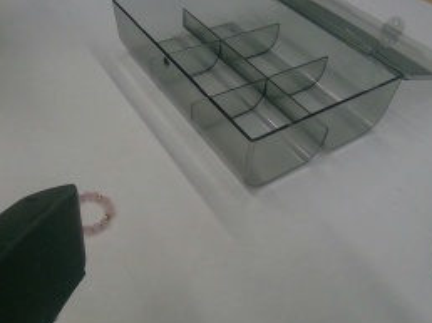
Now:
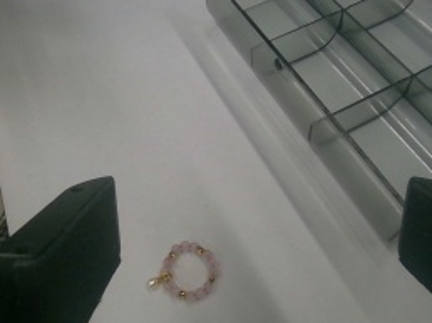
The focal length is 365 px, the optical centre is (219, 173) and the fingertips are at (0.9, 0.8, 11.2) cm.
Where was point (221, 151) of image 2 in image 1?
[125, 134]
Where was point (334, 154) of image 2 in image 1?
[215, 134]
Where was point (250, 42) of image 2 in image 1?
[150, 56]
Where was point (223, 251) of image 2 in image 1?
[119, 198]
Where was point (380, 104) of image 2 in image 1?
[248, 101]
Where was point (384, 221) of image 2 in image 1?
[245, 167]
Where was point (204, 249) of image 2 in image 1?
[103, 196]
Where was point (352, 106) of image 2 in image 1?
[224, 93]
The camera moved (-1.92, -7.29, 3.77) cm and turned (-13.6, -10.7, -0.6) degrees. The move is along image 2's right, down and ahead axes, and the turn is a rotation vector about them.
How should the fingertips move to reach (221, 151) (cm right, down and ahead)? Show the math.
Match in image 1: (125, 134)
Lens distortion: small
With the camera's turn undone = (125, 134) rotated by (13.6, 10.7, 0.6) degrees = (193, 44)
Shift in y = 44 - 151 = -107 px
Pixels from centre = 44 - 173 = -129 px
Depth = (focal length · move down - pixels from centre · move ahead) / shift = (365 · (-7.29) - (-129) · 3.77) / (-107) = (-2660.85 - (-486.33)) / (-107) = -2174.52 / (-107) = 20.3 cm
Right of the camera = (x - centre x) · depth / focal length = (221 - 219) · 20.3 / 365 = 0.1 cm
Down from the camera = (y - centre y) · depth / focal length = (151 - 173) · 20.3 / 365 = -1.2 cm
From the fingertips = (right, down, depth) - fingertips = (0.1, -1.2, 20.3) - (0.9, 0.8, 11.2) = (-0.8, -2.0, 9.1) cm
Would closing now pinch that exact spot? no
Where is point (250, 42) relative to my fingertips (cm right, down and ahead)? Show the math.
Match in image 1: (150, 56)
Lens distortion: small
With the camera's turn undone = (150, 56) rotated by (13.6, 10.7, 0.6) degrees = (217, -47)
Shift in y = -47 - 42 = -89 px
Pixels from centre = -47 - 173 = -220 px
Depth = (focal length · move down - pixels from centre · move ahead) / shift = (365 · (-7.29) - (-220) · 3.77) / (-89) = (-2660.85 - (-829.4)) / (-89) = -1831.45 / (-89) = 20.6 cm
Right of the camera = (x - centre x) · depth / focal length = (250 - 219) · 20.6 / 365 = 1.7 cm
Down from the camera = (y - centre y) · depth / focal length = (42 - 173) · 20.6 / 365 = -7.4 cm
From the fingertips = (right, down, depth) - fingertips = (1.7, -7.4, 20.6) - (0.9, 0.8, 11.2) = (0.8, -8.2, 9.4) cm
Would closing now pinch that exact spot? no
